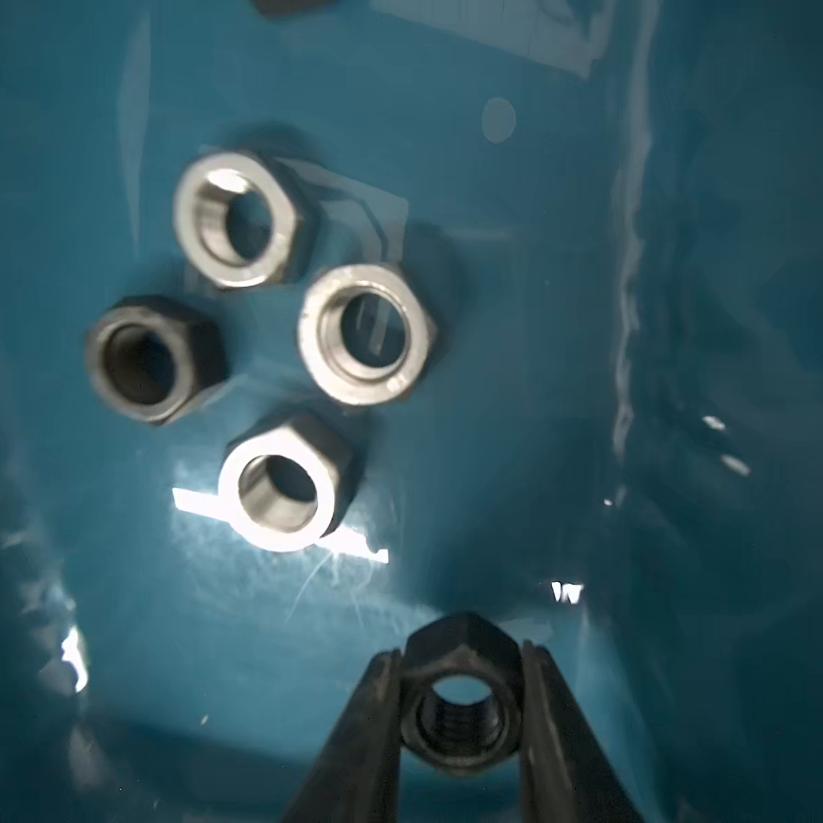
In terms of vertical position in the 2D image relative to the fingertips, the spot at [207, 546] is further up.
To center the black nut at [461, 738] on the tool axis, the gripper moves 2 mm to the left and 4 mm down.
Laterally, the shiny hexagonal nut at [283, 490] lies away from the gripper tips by 40 mm to the left.
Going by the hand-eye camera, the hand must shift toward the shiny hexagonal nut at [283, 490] up.
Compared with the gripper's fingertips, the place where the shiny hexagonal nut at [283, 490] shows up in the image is higher.
